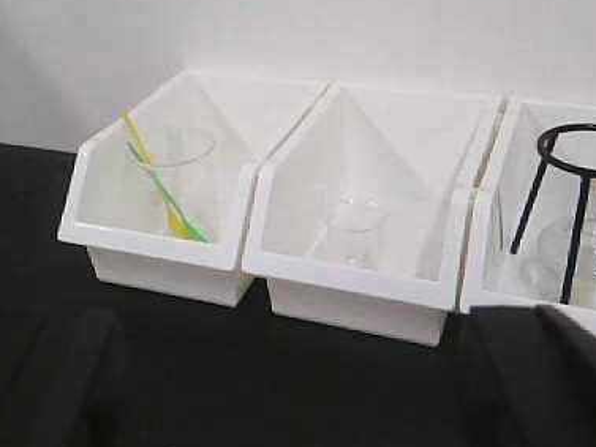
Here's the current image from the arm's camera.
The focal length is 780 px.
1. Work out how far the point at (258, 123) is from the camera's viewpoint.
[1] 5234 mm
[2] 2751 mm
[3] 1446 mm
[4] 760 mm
4
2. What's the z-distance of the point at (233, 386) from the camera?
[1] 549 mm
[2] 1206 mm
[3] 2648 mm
1
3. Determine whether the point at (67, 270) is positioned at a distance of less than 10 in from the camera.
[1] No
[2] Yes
1
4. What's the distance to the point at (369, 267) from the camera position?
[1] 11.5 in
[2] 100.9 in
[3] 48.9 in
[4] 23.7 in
4
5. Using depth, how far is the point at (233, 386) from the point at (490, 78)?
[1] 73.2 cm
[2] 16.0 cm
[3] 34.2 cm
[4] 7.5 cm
3
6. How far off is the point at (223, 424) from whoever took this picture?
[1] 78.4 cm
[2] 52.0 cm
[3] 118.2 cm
2
